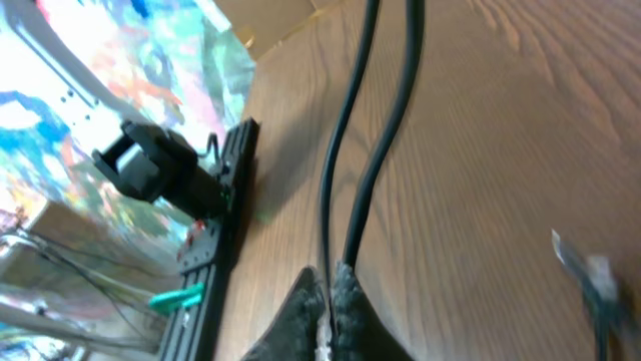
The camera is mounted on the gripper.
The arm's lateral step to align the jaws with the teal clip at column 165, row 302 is 0.179 meters left.
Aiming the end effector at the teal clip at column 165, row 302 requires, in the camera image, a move down.
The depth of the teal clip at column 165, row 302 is 0.377 meters.
